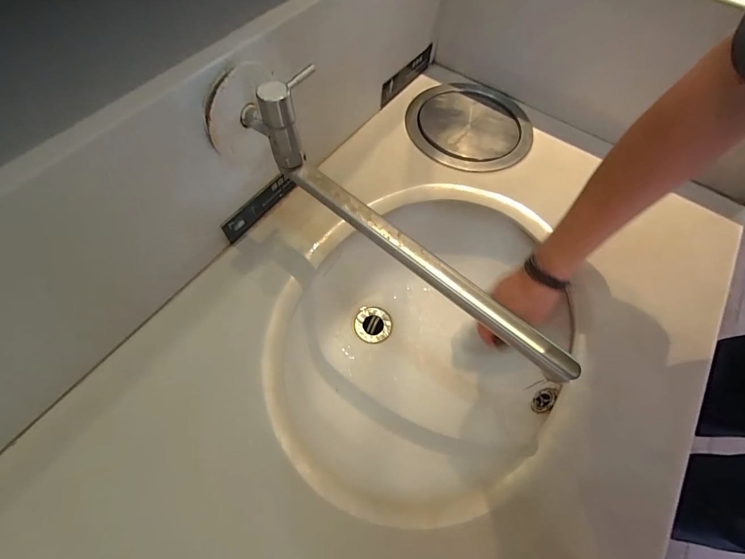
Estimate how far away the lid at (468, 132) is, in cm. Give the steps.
Endpoints: (405, 127), (532, 127)
True span ~ 20.5 cm
Apparent span = 532 - 405 = 127 px
Focal length ~ 360 px
Distance from the camera = focal length * true span / apparent span = 360 * 20.5 / 127 = 58.1 cm
